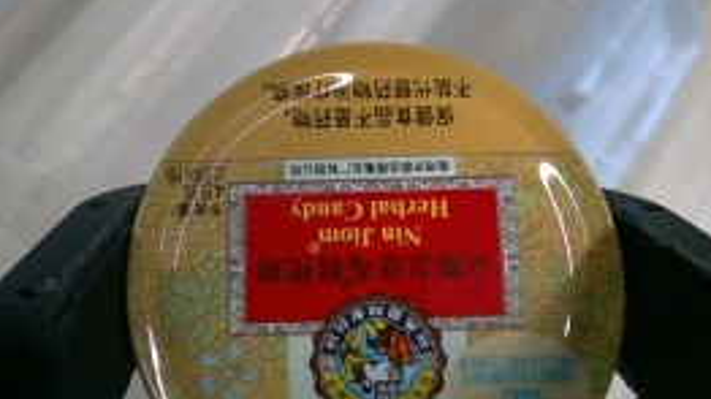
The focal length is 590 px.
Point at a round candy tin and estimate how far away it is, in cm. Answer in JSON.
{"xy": [378, 286], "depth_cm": 7.6}
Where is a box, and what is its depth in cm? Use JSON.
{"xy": [1, 12], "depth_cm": 25.8}
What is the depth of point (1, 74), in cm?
25.0
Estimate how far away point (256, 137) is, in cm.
7.9
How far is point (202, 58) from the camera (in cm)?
24.9
